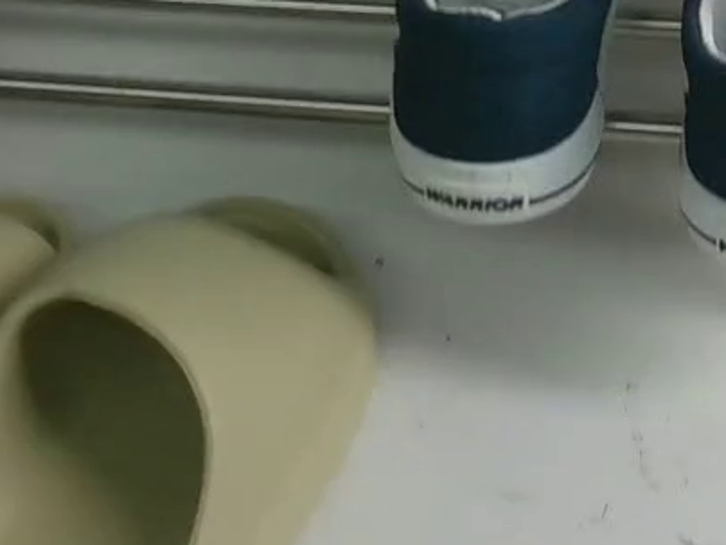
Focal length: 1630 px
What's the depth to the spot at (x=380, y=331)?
about 60.3 cm
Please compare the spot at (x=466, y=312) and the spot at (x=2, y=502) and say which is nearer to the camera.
the spot at (x=2, y=502)
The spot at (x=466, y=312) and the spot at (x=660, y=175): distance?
about 10.6 cm
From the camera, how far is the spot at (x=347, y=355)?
about 56.2 cm
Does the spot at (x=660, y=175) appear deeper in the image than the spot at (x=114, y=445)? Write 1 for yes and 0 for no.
1
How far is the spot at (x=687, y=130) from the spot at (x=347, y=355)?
about 14.4 cm
